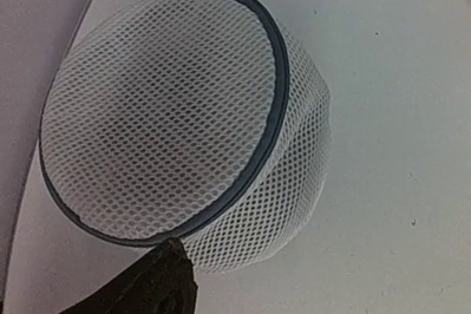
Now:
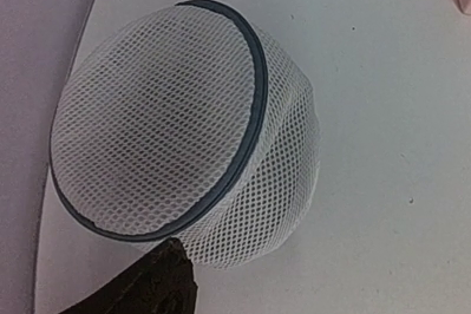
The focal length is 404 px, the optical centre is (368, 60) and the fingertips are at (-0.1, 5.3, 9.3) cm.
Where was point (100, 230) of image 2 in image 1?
[86, 227]
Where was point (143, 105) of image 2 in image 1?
[147, 93]
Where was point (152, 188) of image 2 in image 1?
[147, 190]
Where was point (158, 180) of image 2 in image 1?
[155, 182]
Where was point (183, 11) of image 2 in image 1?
out of view
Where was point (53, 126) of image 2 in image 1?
[47, 101]
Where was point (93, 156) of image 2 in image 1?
[87, 142]
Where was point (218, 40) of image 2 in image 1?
[239, 34]
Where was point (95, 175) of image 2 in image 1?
[85, 164]
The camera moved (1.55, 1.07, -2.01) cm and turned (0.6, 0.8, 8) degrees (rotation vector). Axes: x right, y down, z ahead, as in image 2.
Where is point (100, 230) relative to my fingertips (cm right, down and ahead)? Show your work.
In image 1: (86, 227)
Lens distortion: too large to triangulate
Depth: about 16.9 cm
Right of the camera: about -14.3 cm
Down from the camera: about 9.0 cm
From the fingertips = (right, down, depth) - fingertips = (-14.3, 9.0, 16.9) - (-0.1, 5.3, 9.3) = (-14.2, 3.7, 7.6) cm
Between the fingers? no
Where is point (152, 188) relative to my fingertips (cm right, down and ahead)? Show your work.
In image 1: (147, 190)
Lens distortion: too large to triangulate
Depth: about 18.2 cm
Right of the camera: about -11.2 cm
Down from the camera: about 6.6 cm
From the fingertips = (right, down, depth) - fingertips = (-11.2, 6.6, 18.2) - (-0.1, 5.3, 9.3) = (-11.1, 1.3, 8.9) cm
Between the fingers? no
